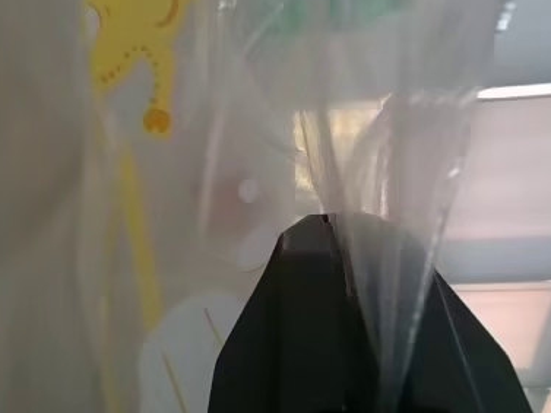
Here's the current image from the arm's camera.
Query: Is the gap between the camera and pixel [278, 285] smaller than 100 mm? Format: JSON
Result: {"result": true}
Query: what is distance of pixel [225, 353] to the camera
Measure in millimetres. Format: JSON
Result: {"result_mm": 68}
Query: Taking depth into account, what's the distance between pixel [225, 353] and pixel [323, 283] (millimetres)? Format: JSON
Result: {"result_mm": 14}
Query: In three-dimensional space, how far apart are pixel [329, 350] and pixel [306, 226] (millimetres)? Format: JSON
Result: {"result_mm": 19}
Query: What distance is pixel [317, 326] from the camera at (millimetres)? Format: JSON
Result: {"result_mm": 67}
